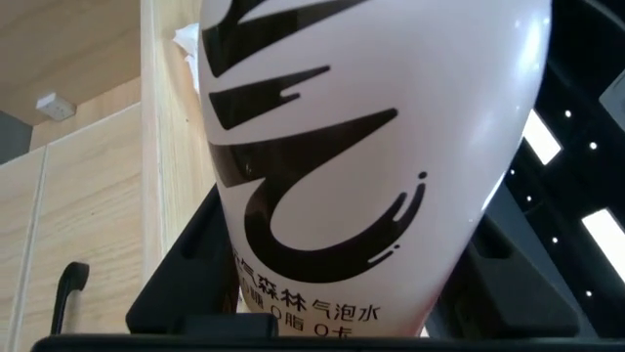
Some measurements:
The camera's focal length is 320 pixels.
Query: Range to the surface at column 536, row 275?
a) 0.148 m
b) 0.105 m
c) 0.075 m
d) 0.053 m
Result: c)
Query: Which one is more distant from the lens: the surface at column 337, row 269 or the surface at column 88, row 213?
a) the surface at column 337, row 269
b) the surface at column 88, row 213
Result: b)
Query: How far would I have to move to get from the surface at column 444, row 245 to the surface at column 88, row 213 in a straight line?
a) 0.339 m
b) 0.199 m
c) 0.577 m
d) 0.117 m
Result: a)
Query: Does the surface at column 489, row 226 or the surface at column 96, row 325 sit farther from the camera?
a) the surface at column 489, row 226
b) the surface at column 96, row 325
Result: b)
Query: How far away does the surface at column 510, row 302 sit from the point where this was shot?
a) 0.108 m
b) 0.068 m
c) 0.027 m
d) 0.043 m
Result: b)
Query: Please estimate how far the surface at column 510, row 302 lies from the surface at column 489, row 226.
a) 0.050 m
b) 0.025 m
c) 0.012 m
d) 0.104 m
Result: b)
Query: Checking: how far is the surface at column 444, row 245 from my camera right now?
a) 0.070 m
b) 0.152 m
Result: a)
